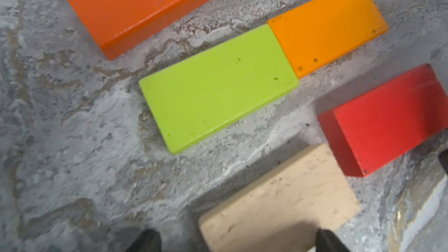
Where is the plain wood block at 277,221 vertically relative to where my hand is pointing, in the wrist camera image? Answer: Just 11 mm up.
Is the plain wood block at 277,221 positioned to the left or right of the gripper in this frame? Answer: Going by the photo, right.
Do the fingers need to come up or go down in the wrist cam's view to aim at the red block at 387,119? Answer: That's a move up.
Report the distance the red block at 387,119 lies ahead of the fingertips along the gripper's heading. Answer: The red block at 387,119 is 30 mm ahead.
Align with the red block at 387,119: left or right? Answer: I'm going with right.
